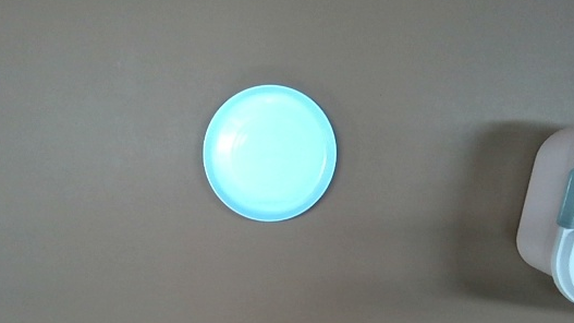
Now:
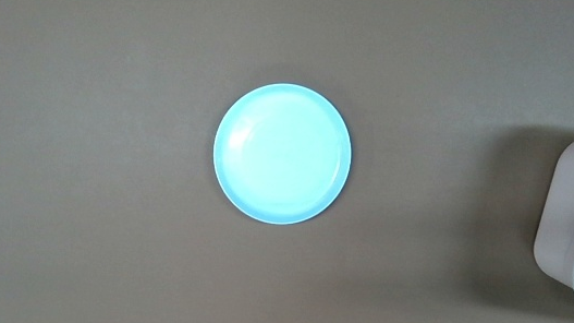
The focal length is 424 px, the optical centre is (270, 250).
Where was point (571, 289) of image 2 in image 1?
[550, 277]
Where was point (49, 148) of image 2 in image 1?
[43, 153]
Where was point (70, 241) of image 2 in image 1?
[64, 243]
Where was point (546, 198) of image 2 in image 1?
[526, 190]
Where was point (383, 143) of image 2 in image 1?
[368, 141]
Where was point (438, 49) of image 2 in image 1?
[418, 49]
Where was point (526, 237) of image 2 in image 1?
[509, 229]
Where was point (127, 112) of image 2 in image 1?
[119, 116]
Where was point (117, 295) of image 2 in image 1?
[111, 295]
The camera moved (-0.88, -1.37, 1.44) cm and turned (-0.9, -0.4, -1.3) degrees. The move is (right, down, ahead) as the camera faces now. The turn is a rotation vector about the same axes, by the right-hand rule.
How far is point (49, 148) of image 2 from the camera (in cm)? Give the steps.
Match in image 1: (43, 153)
Lens distortion: small
Corrected for the turn = (43, 153) rotated by (0.9, 0.4, 1.3) degrees = (48, 141)
Parallax in y = 141 - 148 = -7 px, too small to triangulate
Depth ≈ 59.8 cm
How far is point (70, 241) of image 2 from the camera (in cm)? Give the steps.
Match in image 1: (64, 243)
Lens distortion: small
Corrected for the turn = (64, 243) rotated by (0.9, 0.4, 1.3) degrees = (68, 232)
Parallax in y = 232 - 241 = -9 px, too small to triangulate
Depth ≈ 62.4 cm
